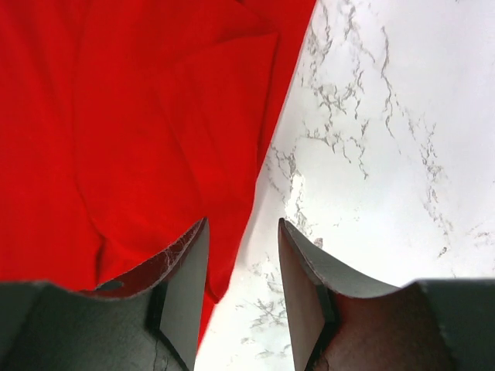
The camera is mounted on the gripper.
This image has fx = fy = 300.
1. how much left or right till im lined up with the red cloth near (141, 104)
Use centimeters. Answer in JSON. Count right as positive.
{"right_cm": -6.4}
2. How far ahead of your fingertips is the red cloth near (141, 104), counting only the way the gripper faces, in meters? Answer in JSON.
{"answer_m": 0.084}
